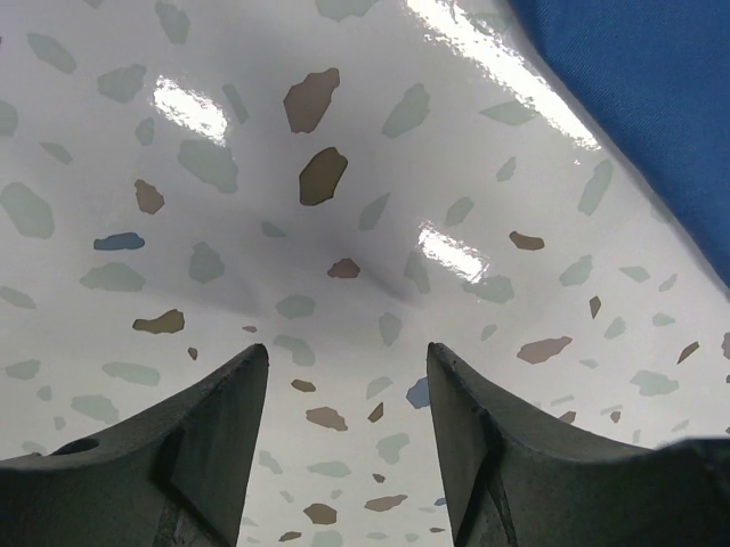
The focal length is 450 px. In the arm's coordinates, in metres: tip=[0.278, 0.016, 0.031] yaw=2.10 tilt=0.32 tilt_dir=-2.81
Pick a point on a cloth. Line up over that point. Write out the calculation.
Cloth: pixel (650, 91)
Spot straight below the gripper: (346, 315)
Offset right in the image ≈ 0.089 m
Offset up in the image ≈ 0.079 m
Image right, in the arm's axes = (cos(yaw), sin(yaw)) = (cos(2.10), sin(2.10)) = (-0.505, 0.863)
Image up, in the arm's axes = (-sin(yaw), cos(yaw)) = (-0.863, -0.505)
Move = offset right · image right + offset up · image up = 0.089 · (-0.505, 0.863) + 0.079 · (-0.863, -0.505) = (-0.113, 0.037) m
New position = tip + move = (0.278, 0.016) + (-0.113, 0.037) = (0.165, 0.053) m
Distance to move = √((-0.113)² + 0.037²) = 0.119 m
Already lined up (within 0.02 m)? 0.119 ≥ 0.02, so no
